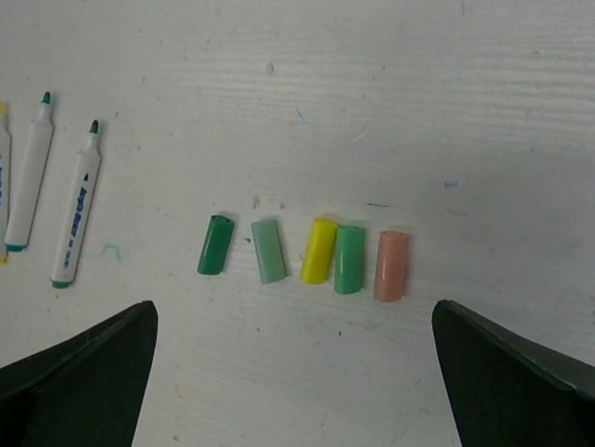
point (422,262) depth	21cm.
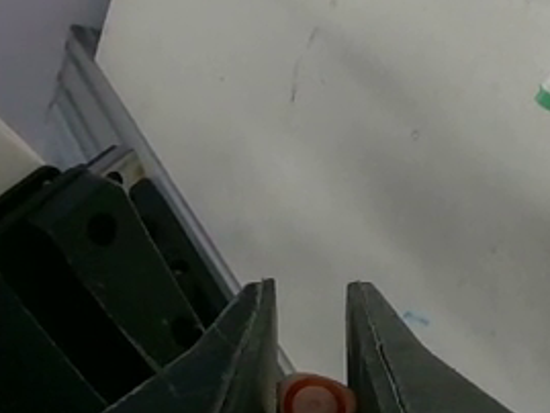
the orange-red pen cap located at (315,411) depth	11cm.
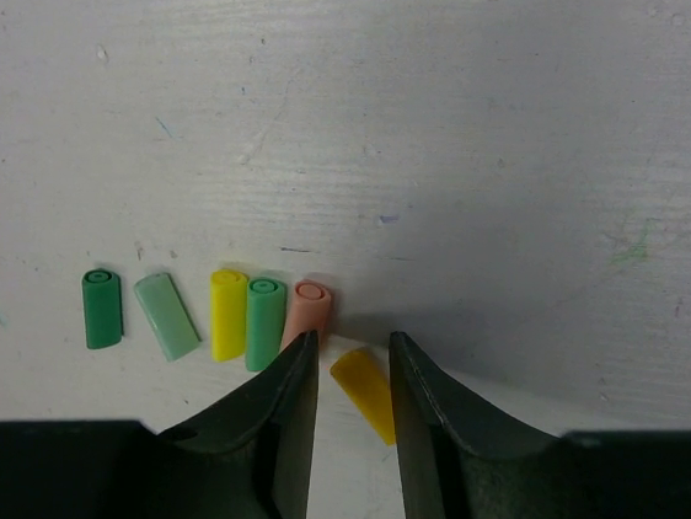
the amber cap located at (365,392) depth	15cm.
